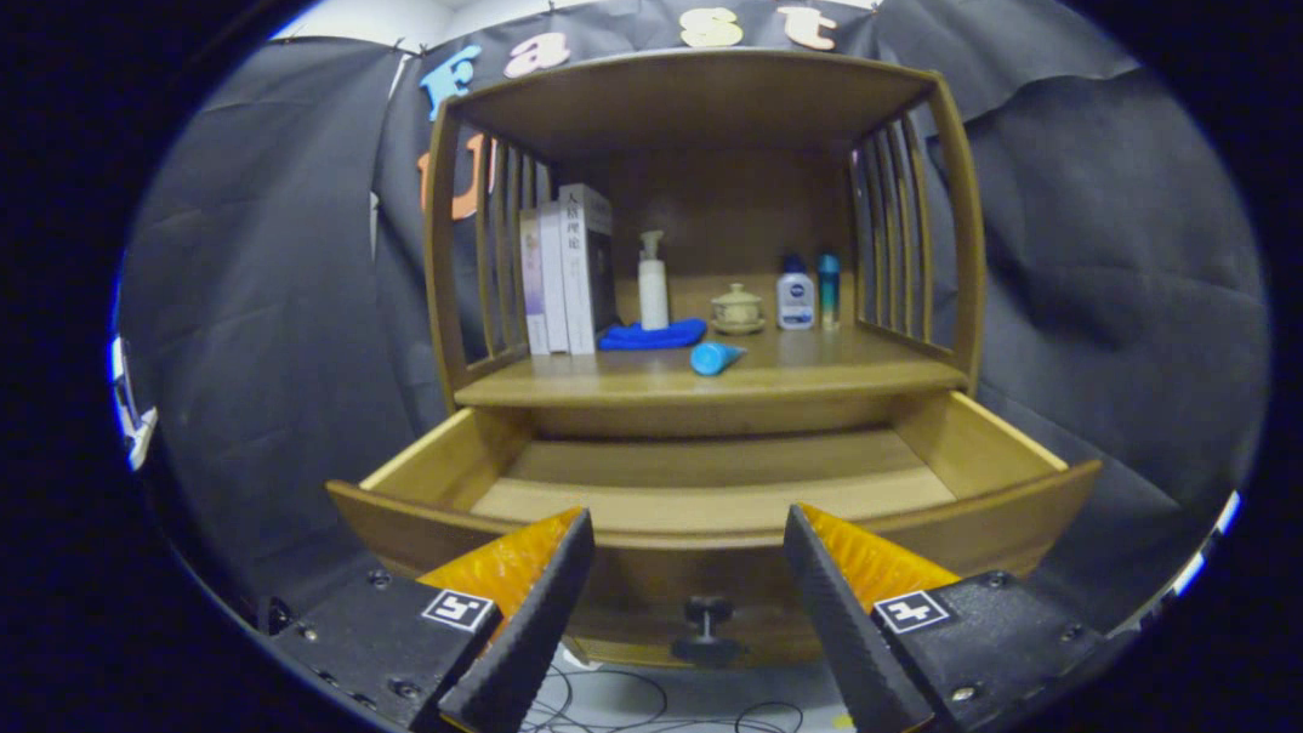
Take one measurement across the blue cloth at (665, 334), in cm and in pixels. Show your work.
Physical size ≈ 15.8 cm
Edges: (596, 341), (705, 331)
Size in pixels = √((705 - 596)² + (341 - 331)²) = 109 px
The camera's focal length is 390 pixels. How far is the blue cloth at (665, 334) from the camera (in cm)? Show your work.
Depth = focal length × physical size / size in pixels = 390 × 15.8 / 109 = 56.5 cm
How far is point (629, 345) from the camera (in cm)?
53.1
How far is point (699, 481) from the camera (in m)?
0.388
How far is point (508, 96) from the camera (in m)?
0.312
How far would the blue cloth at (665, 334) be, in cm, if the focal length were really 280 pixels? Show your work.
Depth = focal length × physical size / size in pixels = 280 × 15.8 / 109 = 40.6 cm
